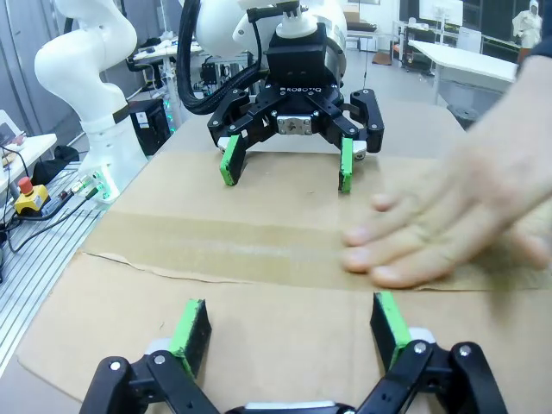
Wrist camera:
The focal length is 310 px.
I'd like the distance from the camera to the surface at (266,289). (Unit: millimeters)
About 160 mm
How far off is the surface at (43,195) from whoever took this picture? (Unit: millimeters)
About 642 mm
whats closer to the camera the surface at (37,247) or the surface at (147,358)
The surface at (147,358)
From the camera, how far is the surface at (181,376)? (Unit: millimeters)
About 88 mm
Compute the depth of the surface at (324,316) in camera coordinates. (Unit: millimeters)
About 142 mm
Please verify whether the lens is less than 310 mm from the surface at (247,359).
Yep
